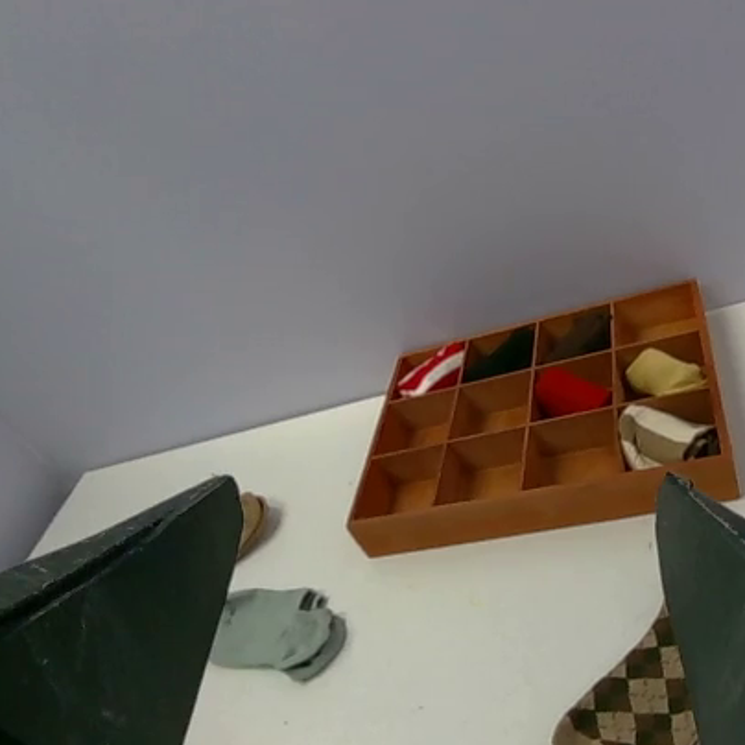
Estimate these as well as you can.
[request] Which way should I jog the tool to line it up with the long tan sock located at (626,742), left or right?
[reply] Right
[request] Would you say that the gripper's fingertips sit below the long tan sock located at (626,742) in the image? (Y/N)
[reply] N
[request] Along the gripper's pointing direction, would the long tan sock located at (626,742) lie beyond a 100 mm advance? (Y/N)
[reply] N
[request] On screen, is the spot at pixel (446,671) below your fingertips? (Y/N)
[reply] Y
